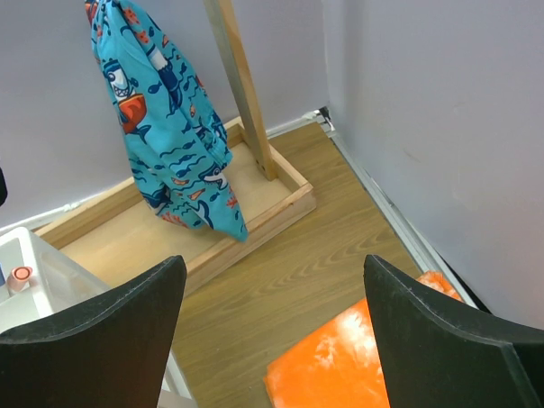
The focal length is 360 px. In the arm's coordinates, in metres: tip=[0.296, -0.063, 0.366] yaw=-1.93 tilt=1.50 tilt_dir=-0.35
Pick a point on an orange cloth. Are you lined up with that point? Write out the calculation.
Orange cloth: at (325, 385)
Going straight down, the gripper lands at: (324, 397)
Gap right in the picture ≈ 0.003 m
Gap up in the picture ≈ 0.013 m
Picture right, in the arm's axes = (cos(yaw), sin(yaw)) = (cos(-1.93), sin(-1.93)) = (-0.352, -0.936)
Picture up, in the arm's axes = (-sin(yaw), cos(yaw)) = (0.936, -0.352)
Move = gap right × picture right + gap up × picture up = 0.003 × (-0.352, -0.936) + 0.013 × (0.936, -0.352) = (0.011, -0.007) m
Target = tip + move = (0.296, -0.063) + (0.011, -0.007) = (0.307, -0.070) m
Length of the move = √(0.011² + (-0.007)²) = 0.013 m
Lined up (within 0.02 m)? 0.013 < 0.02, so yes
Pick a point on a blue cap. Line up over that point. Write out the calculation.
Blue cap: at (1, 281)
Going straight down, the gripper lands at: (324, 397)
Gap right in the picture ≈ -0.214 m
Gap up in the picture ≈ 0.044 m
Picture right, in the arm's axes = (cos(yaw), sin(yaw)) = (cos(-1.93), sin(-1.93)) = (-0.352, -0.936)
Picture up, in the arm's axes = (-sin(yaw), cos(yaw)) = (0.936, -0.352)
Move = gap right × picture right + gap up × picture up = -0.214 × (-0.352, -0.936) + 0.044 × (0.936, -0.352) = (0.117, 0.185) m
Target = tip + move = (0.296, -0.063) + (0.117, 0.185) = (0.413, 0.122) m
Length of the move = √(0.117² + 0.185²) = 0.219 m
Lined up already (within 0.02 m)? 0.219 ≥ 0.02, so no
